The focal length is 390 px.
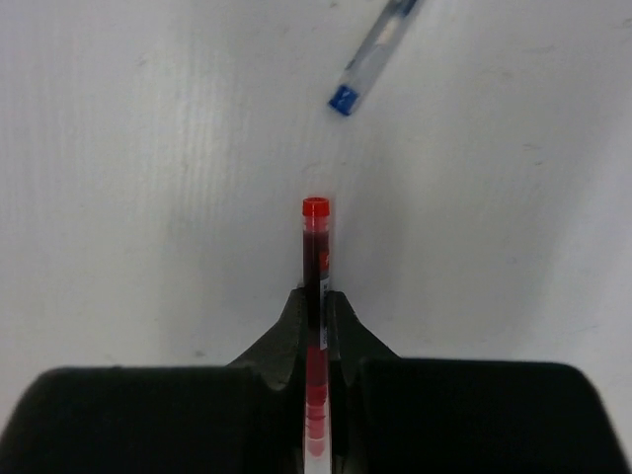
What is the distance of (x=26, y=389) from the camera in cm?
3.3

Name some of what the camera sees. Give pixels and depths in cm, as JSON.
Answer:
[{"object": "red pen", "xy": [314, 238], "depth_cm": 14.0}]

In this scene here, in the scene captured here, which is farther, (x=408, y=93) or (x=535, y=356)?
(x=535, y=356)

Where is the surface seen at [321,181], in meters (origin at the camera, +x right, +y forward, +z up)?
(0.000, 0.136, 0.020)

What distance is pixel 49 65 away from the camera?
0.411ft

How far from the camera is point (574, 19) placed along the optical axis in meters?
0.118

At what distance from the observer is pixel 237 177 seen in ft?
0.447

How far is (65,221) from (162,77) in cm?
6.6

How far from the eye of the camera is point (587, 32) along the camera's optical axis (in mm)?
119

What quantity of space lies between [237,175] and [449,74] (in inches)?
3.06

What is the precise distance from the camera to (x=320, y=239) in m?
0.140

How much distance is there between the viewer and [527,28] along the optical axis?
0.389 ft

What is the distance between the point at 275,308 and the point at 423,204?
69 mm

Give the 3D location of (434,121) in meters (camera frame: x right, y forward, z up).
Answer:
(0.038, 0.128, 0.039)

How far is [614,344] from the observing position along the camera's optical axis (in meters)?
0.155

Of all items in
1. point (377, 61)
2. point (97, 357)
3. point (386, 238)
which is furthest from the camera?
point (97, 357)

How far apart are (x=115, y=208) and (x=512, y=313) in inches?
6.15
